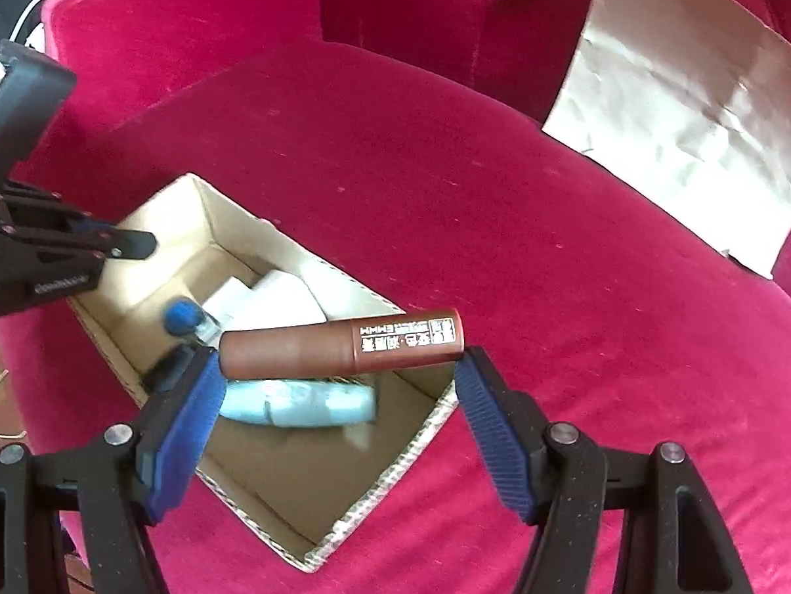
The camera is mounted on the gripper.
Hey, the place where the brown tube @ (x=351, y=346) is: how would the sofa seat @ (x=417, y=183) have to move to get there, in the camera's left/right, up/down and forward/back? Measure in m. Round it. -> Left: 0.06 m; down: 0.08 m; back: 0.23 m
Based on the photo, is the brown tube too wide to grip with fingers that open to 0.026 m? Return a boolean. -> False
